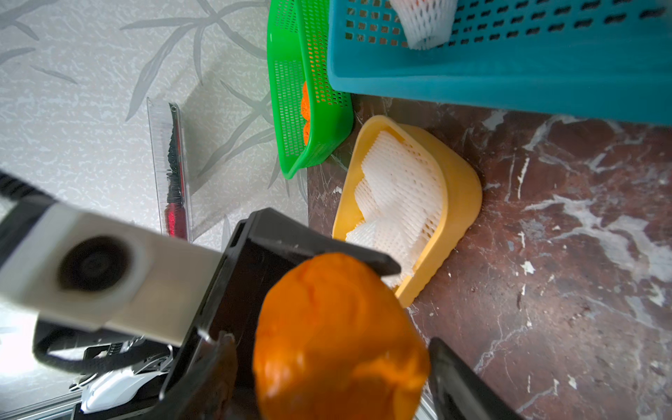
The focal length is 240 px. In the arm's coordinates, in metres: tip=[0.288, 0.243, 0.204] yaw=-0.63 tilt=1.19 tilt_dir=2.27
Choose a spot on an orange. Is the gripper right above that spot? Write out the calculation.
Orange: at (341, 359)
Spot straight below the gripper: (585, 262)
Error right in the image ≈ 0.022 m (as if seen from straight overhead; perspective puts the point's pixel left of the landing spot)
Error up in the image ≈ 0.015 m (as if seen from straight overhead; perspective puts the point's pixel below the landing spot)
Image right, in the arm's axes = (cos(yaw), sin(yaw)) = (cos(-0.63), sin(-0.63)) = (0.808, -0.589)
Image up, in the arm's axes = (-sin(yaw), cos(yaw)) = (0.589, 0.808)
Move = error right * image right + error up * image up = 0.022 * (0.808, -0.589) + 0.015 * (0.589, 0.808) = (0.027, -0.001) m
Target = tip + move = (0.288, 0.243) + (0.027, -0.001) = (0.315, 0.242) m
Distance to move = sqrt(0.027^2 + (-0.001)^2) = 0.027 m
Lined up (within 0.02 m)? 0.027 >= 0.02, so no
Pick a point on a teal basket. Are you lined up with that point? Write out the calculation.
Teal basket: at (577, 57)
Spot straight below the gripper: (585, 262)
Error right in the image ≈ -0.027 m
Error up in the image ≈ 0.130 m
Image right, in the arm's axes = (cos(yaw), sin(yaw)) = (cos(-0.63), sin(-0.63)) = (0.808, -0.589)
Image up, in the arm's axes = (-sin(yaw), cos(yaw)) = (0.589, 0.808)
Move = error right * image right + error up * image up = -0.027 * (0.808, -0.589) + 0.130 * (0.589, 0.808) = (0.055, 0.121) m
Target = tip + move = (0.288, 0.243) + (0.055, 0.121) = (0.343, 0.364) m
Distance to move = sqrt(0.055^2 + 0.121^2) = 0.133 m
Lined up (within 0.02 m)? 0.133 >= 0.02, so no
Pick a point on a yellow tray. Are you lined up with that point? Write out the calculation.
Yellow tray: at (460, 184)
Spot straight below the gripper: (585, 262)
Error right in the image ≈ -0.070 m
Error up in the image ≈ 0.045 m
Image right, in the arm's axes = (cos(yaw), sin(yaw)) = (cos(-0.63), sin(-0.63)) = (0.808, -0.589)
Image up, in the arm's axes = (-sin(yaw), cos(yaw)) = (0.589, 0.808)
Move = error right * image right + error up * image up = -0.070 * (0.808, -0.589) + 0.045 * (0.589, 0.808) = (-0.030, 0.078) m
Target = tip + move = (0.288, 0.243) + (-0.030, 0.078) = (0.258, 0.321) m
Distance to move = sqrt((-0.030)^2 + 0.078^2) = 0.084 m
Lined up (within 0.02 m)? 0.084 >= 0.02, so no
